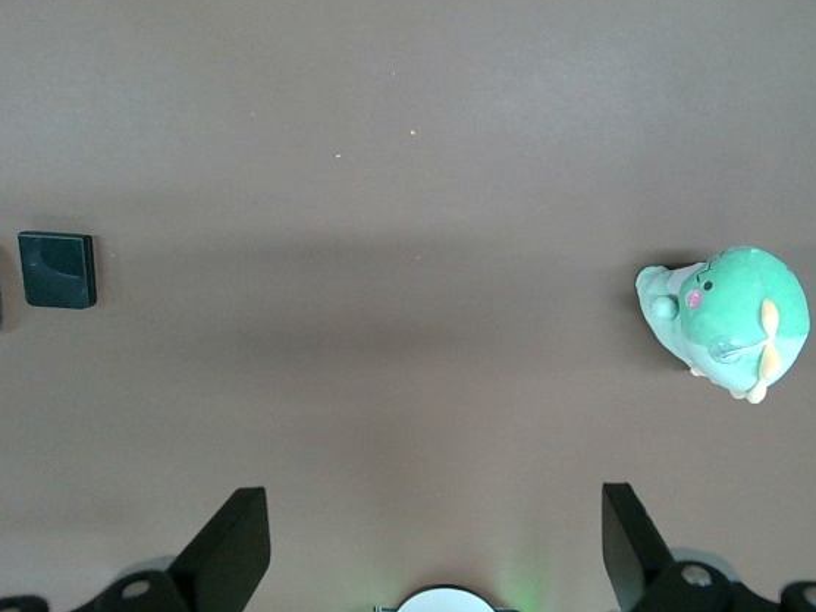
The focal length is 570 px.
Could you estimate how far the phone is from the camera, in centimetres? Round it. Just the number.
63
Would a 20 cm slot accommodate the phone widthwise? (Y/N)
Y
